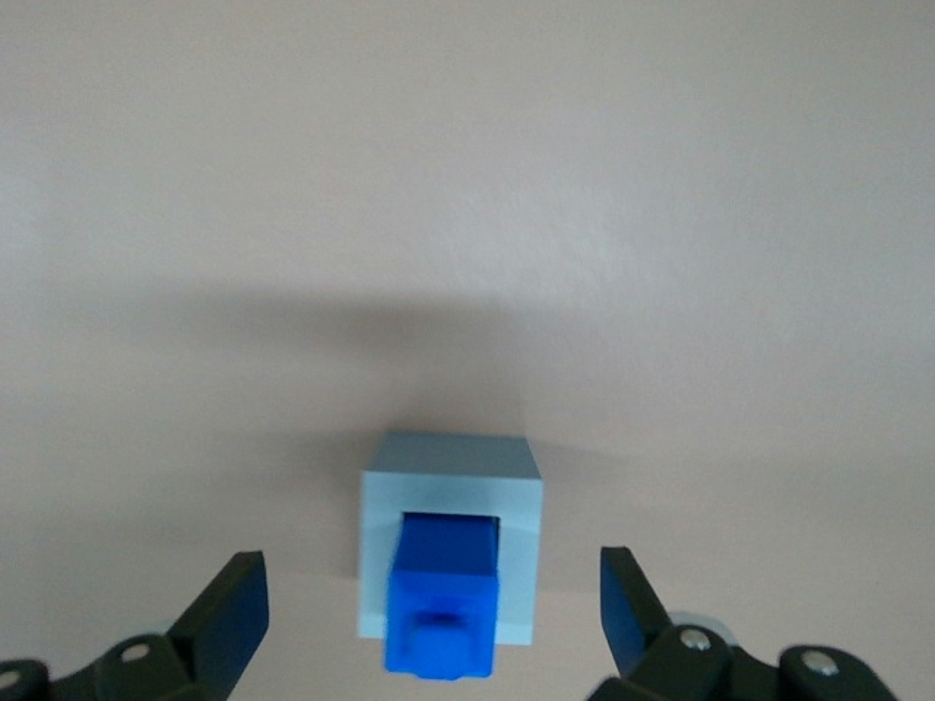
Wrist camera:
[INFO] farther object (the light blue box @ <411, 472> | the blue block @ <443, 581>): The light blue box.
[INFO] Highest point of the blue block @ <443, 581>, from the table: 5.7 inches.
